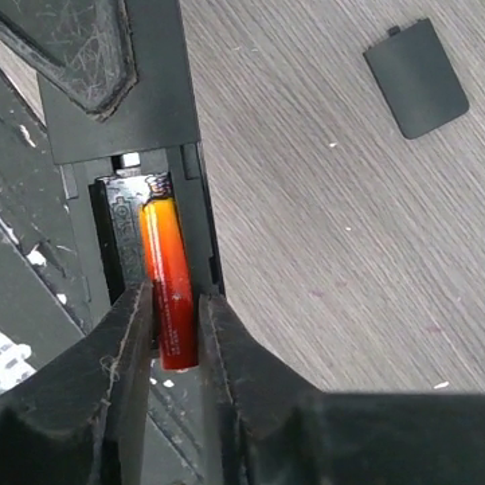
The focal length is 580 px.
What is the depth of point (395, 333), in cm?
34.5
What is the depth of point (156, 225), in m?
0.15
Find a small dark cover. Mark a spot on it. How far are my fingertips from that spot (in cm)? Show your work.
Where the fingertips would meet: pixel (174, 301), depth ~ 14.9 cm
Small dark cover: pixel (410, 65), depth ~ 31.4 cm
Ahead = object depth - fingertip depth = 31.4 - 14.9 = 16.5 cm
Right of the fingertips ~ 12.5 cm
Down from the fingertips ~ -11.0 cm
Straight-line distance = sqrt(ahead**2 + right**2 + down**2) = sqrt(16.5**2 + 12.5**2 + (-11.0)**2) = 23.4 cm
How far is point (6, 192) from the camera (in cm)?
36.0
